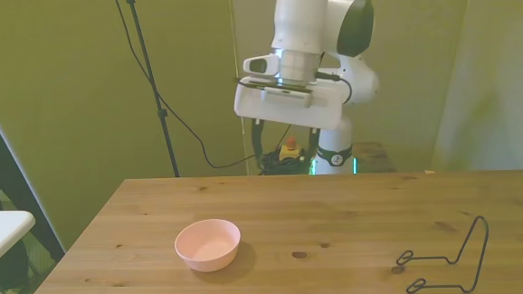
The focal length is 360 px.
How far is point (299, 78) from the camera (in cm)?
60.8
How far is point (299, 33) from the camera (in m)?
0.582
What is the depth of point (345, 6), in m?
0.639
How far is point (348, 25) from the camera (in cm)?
63.4
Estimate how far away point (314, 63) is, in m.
0.613
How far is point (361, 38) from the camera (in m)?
0.644
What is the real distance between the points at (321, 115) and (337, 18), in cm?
17.1
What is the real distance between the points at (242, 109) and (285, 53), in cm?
12.9
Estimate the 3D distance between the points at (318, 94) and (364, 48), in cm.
13.3
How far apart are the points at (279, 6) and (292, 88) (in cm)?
12.8
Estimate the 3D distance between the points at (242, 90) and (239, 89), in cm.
0.7
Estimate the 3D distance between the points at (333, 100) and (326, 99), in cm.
1.3
